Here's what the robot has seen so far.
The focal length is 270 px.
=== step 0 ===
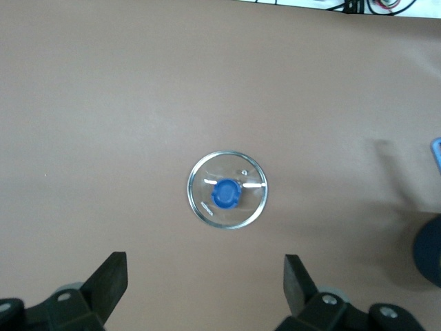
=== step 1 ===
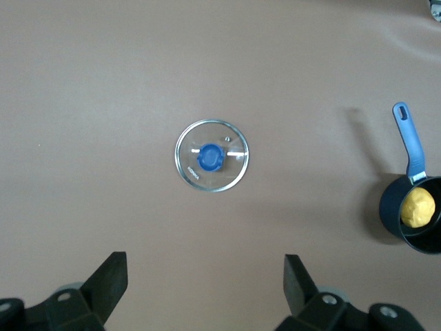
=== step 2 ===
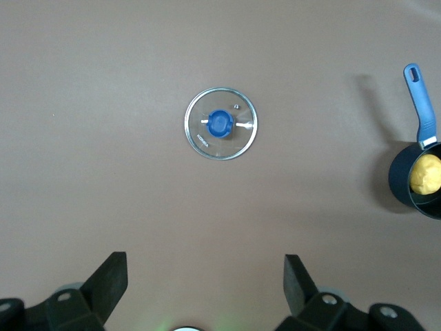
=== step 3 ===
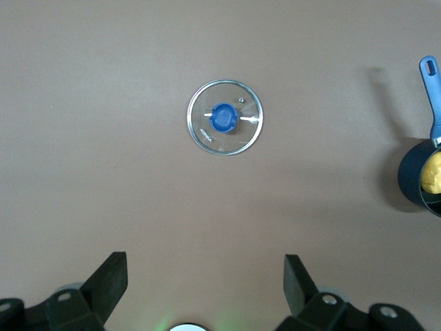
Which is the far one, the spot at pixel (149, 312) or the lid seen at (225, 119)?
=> The spot at pixel (149, 312)
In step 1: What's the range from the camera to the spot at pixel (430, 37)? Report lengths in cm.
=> Around 60.6cm
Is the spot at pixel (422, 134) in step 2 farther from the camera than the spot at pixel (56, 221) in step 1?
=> No
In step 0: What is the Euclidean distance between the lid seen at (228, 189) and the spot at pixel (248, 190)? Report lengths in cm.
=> Around 6.9cm
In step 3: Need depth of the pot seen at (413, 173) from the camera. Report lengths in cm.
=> Around 55.8cm
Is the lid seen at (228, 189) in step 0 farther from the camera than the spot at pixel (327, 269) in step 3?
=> No
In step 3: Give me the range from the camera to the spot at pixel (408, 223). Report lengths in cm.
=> Around 63.7cm
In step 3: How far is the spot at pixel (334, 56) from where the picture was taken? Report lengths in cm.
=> Around 58.4cm
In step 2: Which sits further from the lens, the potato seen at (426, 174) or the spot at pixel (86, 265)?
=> The spot at pixel (86, 265)
